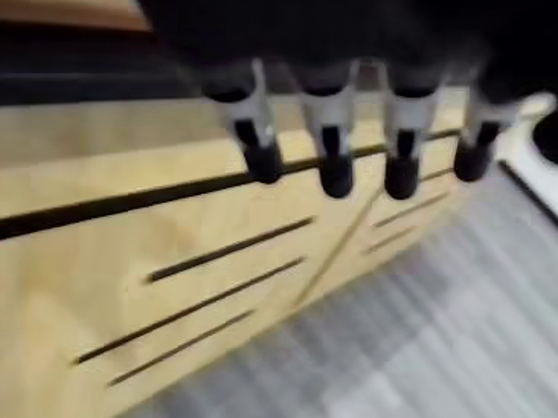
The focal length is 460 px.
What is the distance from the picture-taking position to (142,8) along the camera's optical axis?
0.079m

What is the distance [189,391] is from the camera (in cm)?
82.4

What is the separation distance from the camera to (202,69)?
0.293 feet

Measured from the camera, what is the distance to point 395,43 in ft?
0.239

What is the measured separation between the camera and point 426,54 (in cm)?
7.2

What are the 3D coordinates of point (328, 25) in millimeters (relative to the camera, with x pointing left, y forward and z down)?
(-8, 74, -28)

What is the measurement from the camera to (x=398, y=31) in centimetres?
7.1

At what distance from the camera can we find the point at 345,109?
0.443 ft

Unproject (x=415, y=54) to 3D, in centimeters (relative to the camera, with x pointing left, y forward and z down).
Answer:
(-2.1, 7.3, -2.4)

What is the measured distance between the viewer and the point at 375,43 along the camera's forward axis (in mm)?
74

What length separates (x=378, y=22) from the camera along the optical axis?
0.071 meters

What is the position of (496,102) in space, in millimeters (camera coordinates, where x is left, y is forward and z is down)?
(-43, 91, -21)
